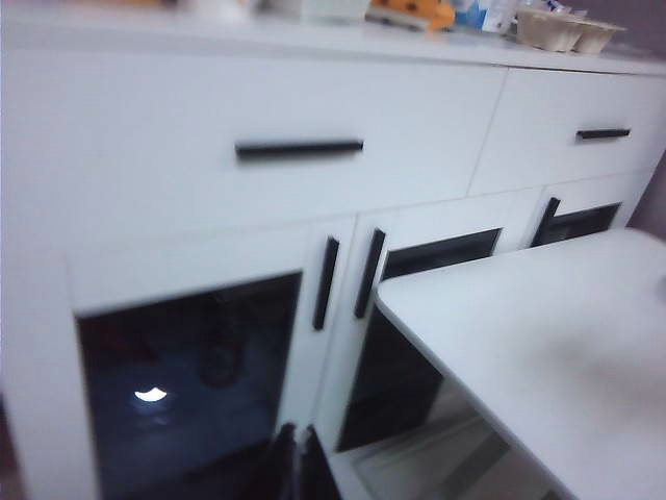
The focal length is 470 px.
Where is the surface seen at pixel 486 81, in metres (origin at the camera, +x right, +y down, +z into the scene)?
(0.182, -0.213, 0.598)

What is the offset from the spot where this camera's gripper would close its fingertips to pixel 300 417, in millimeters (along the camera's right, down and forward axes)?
(-59, 234, 681)

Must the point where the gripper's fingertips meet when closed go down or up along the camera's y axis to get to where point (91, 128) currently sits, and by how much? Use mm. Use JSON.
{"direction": "up", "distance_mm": 136}

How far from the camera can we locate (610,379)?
579 millimetres

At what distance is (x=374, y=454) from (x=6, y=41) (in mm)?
822

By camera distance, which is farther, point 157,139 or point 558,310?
point 558,310

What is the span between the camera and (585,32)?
72.6cm

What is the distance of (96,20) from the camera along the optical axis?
1.140 ft

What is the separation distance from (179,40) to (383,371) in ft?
2.078

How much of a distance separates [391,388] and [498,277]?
0.303m

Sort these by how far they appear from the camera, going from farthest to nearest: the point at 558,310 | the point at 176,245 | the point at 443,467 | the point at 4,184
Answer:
the point at 443,467 > the point at 558,310 > the point at 176,245 > the point at 4,184

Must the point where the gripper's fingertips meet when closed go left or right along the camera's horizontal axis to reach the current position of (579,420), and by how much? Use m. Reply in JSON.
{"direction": "right", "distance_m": 0.265}

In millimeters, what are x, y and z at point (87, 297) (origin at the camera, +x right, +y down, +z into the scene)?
(-244, 44, 456)

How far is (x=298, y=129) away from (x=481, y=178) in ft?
1.083

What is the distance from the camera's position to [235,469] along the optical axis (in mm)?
778

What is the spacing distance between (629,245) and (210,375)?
832 mm

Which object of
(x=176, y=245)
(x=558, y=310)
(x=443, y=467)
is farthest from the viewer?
(x=443, y=467)

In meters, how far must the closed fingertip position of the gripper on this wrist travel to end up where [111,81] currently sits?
0.367

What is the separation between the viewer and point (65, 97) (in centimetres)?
36.0

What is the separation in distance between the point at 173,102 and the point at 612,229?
3.093ft

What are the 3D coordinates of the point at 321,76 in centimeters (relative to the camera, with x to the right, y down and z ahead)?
(-2.1, -17.2, 46.7)

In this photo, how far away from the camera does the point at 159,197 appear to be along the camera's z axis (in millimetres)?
441

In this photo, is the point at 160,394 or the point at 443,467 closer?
the point at 160,394

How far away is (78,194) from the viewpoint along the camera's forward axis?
0.401m

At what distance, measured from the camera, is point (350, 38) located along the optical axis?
1.563ft

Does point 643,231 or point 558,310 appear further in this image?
point 643,231

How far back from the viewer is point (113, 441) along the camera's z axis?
1.955ft
